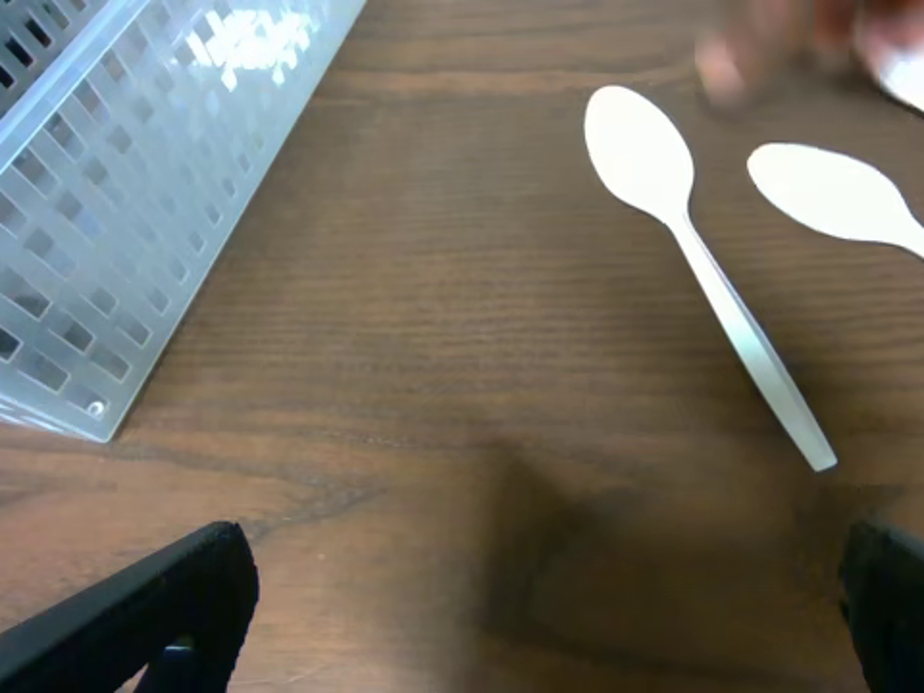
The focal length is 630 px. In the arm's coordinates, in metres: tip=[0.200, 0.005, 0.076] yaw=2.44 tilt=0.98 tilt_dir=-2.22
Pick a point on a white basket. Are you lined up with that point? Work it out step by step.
White basket: pixel (99, 176)
Spot straight below the gripper: (557, 640)
Error right in the picture ≈ -0.137 m
Error up in the picture ≈ 0.121 m
Picture right, in the arm's axes = (cos(yaw), sin(yaw)) = (cos(2.44), sin(2.44)) = (-0.764, 0.645)
Picture up, in the arm's axes = (-sin(yaw), cos(yaw)) = (-0.645, -0.764)
Move = error right × picture right + error up × picture up = -0.137 × (-0.764, 0.645) + 0.121 × (-0.645, -0.764) = (0.027, -0.181) m
New position = tip + move = (0.200, 0.005) + (0.027, -0.181) = (0.227, -0.176) m
Distance to move = √(0.027² + (-0.181)²) = 0.183 m
Lined up (within 0.02 m)? 0.183 ≥ 0.02, so no
